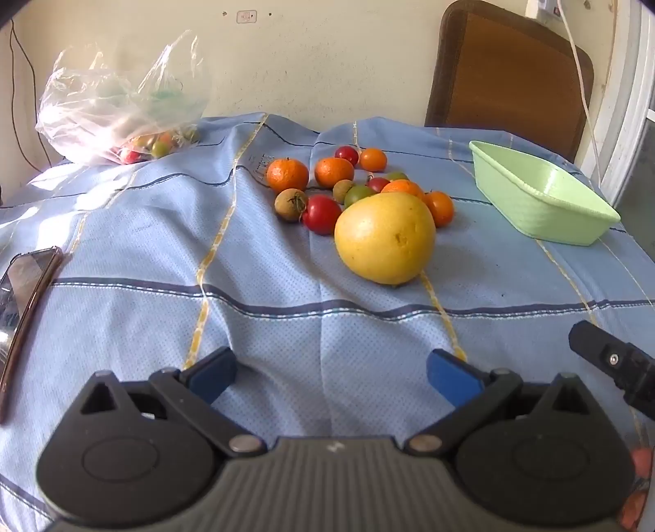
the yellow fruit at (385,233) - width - 0.06 metres
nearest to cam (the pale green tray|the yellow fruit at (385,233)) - The yellow fruit
